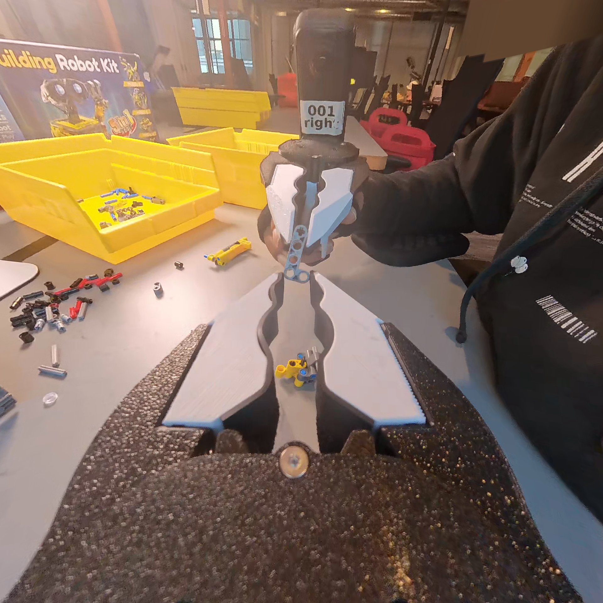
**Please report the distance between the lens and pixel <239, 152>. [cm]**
about 43.0 centimeters

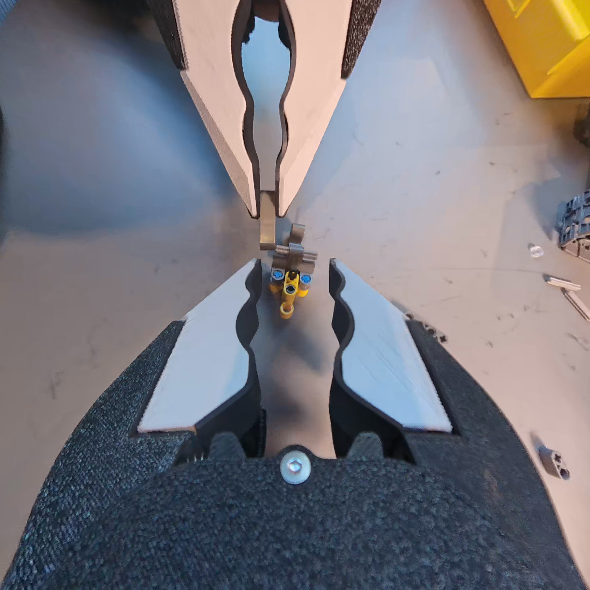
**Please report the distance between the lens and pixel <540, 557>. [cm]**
about 4.5 centimeters

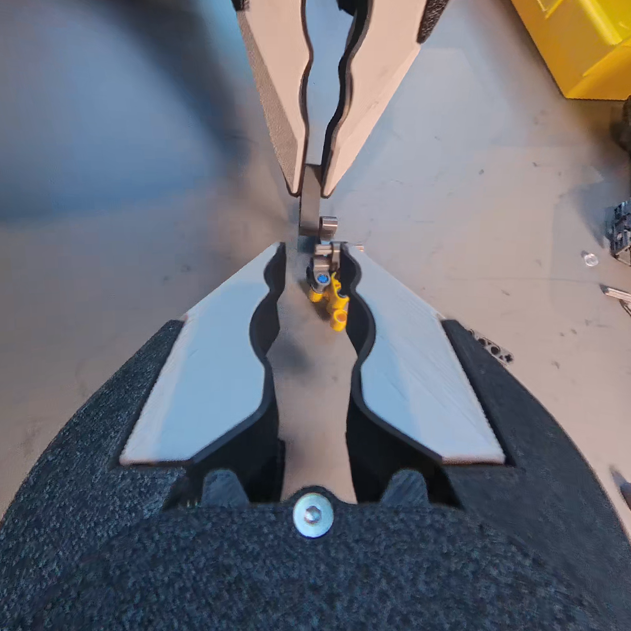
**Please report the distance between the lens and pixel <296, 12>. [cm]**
about 10.8 centimeters

